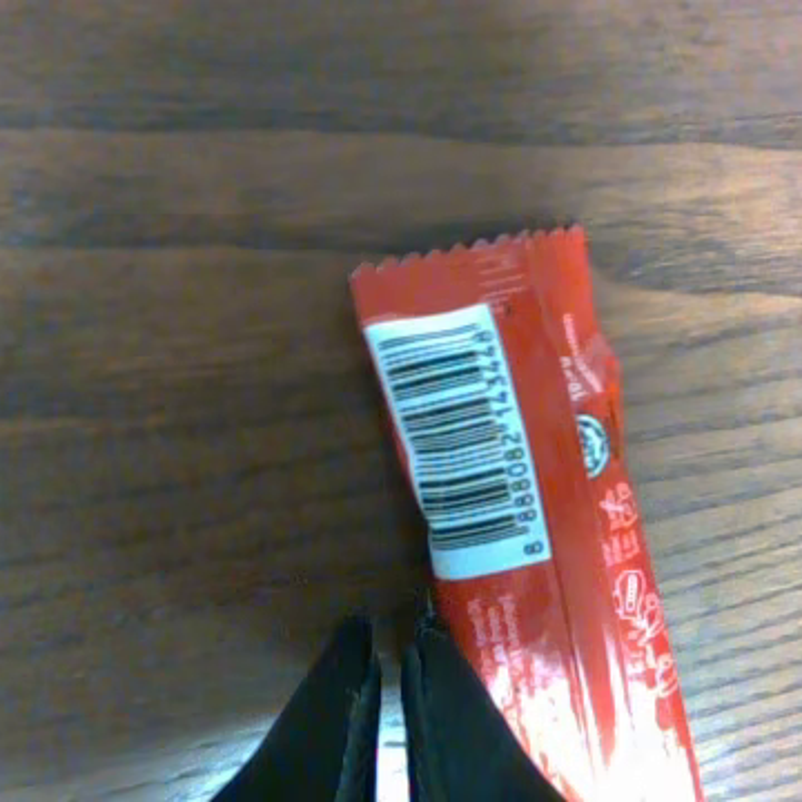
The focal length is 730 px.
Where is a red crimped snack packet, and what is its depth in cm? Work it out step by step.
Pixel: (495, 359)
Edge pixels: (432, 557), (636, 506)
Size in the image = √((636 − 432)² + (557 − 506)²) = 210 px
True size ≈ 2.7 cm
Depth = focal length × true size / size in the image = 730 × 2.7 / 210 = 9.4 cm
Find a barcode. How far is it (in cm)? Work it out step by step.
Pixel: (439, 359)
Edge pixels: (427, 318), (501, 568)
Size in the image = √((501 − 427)² + (568 − 318)²) = 261 px
True size ≈ 3.2 cm
Depth = focal length × true size / size in the image = 730 × 3.2 / 261 = 9.0 cm
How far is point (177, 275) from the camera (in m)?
0.089
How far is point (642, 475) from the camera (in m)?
0.103
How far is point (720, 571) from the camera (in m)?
0.107
